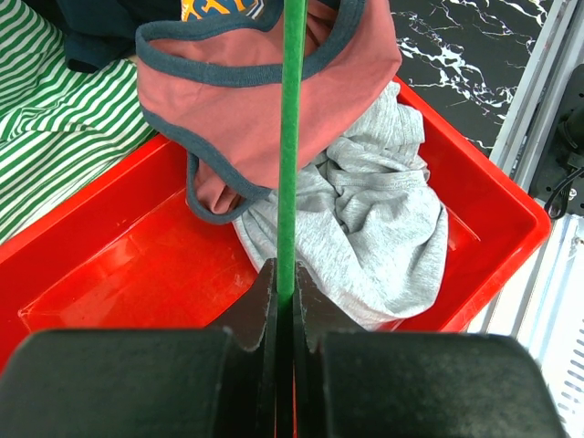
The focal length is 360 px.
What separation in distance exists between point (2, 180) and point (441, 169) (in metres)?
0.422

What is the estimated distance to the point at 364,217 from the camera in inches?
13.03

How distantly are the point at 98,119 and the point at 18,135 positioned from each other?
2.91 inches

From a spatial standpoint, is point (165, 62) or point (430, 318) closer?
point (165, 62)

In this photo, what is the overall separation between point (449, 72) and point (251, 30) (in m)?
0.280

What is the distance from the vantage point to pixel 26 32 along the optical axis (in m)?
0.301

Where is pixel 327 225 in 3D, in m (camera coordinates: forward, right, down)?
(0.288, 0.027, 0.003)

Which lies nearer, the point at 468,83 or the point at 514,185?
the point at 514,185

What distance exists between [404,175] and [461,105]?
0.201 meters

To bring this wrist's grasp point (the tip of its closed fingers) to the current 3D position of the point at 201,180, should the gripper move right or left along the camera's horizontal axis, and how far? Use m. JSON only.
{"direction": "left", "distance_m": 0.075}

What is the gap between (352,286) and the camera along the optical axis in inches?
10.99

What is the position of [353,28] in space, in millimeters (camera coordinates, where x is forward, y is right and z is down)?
(269, 46, -147)

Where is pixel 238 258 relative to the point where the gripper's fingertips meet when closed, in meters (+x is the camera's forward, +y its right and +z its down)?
(0.211, -0.053, 0.018)

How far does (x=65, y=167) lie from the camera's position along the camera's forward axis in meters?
0.365

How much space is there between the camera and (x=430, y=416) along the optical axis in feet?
0.098

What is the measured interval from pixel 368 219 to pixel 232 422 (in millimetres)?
289

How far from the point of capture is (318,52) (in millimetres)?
276

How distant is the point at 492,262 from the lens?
309 mm

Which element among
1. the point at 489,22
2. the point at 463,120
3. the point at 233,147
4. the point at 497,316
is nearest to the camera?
the point at 233,147

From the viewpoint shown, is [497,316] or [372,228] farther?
[497,316]

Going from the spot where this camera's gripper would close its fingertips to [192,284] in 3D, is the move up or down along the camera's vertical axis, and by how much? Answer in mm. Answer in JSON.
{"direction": "down", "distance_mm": 42}

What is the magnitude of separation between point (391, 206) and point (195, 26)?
219 mm

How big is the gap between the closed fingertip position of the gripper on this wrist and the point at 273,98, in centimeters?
17.5

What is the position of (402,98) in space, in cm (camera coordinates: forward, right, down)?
(33.8, 10.5, -11.9)

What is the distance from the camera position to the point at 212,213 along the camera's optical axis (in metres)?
0.298

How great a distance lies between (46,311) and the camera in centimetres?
33.9

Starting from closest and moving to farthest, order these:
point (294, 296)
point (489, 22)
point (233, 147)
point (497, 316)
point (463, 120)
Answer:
1. point (294, 296)
2. point (233, 147)
3. point (497, 316)
4. point (463, 120)
5. point (489, 22)
